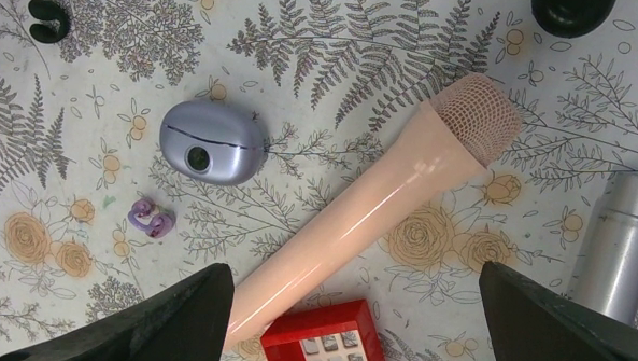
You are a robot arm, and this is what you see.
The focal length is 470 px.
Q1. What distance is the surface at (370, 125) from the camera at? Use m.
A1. approx. 0.28 metres

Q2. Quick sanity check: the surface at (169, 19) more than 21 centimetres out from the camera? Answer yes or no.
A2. yes

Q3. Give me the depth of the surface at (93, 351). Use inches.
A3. approx. 3 inches

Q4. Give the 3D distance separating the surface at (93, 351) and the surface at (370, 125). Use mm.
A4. approx. 221 millimetres

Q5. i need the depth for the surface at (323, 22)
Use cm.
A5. approx. 28 centimetres

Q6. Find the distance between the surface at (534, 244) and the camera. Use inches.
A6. approx. 10 inches

